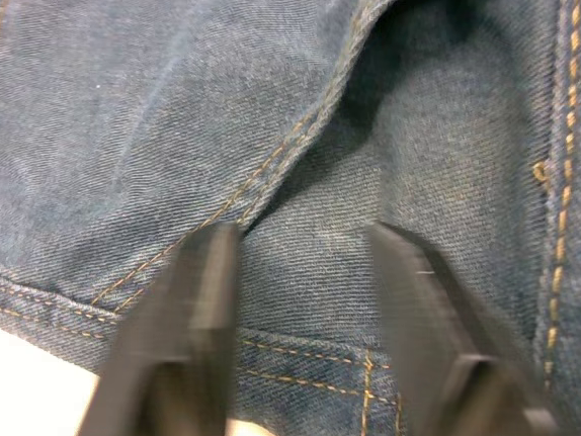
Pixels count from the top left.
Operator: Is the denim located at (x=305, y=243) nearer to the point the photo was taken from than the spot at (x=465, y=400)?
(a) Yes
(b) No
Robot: b
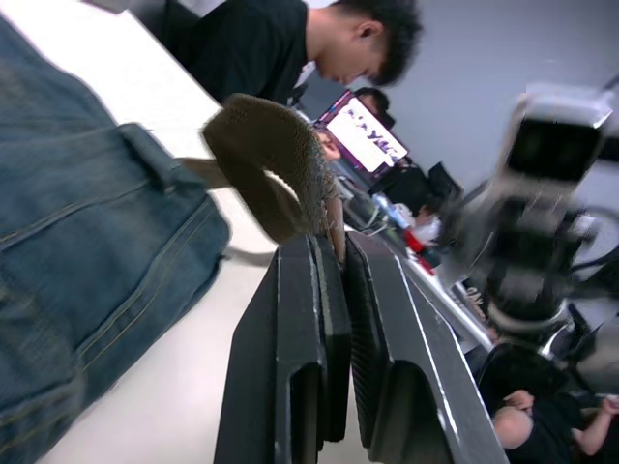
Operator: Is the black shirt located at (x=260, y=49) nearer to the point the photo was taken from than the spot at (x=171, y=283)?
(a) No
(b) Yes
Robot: a
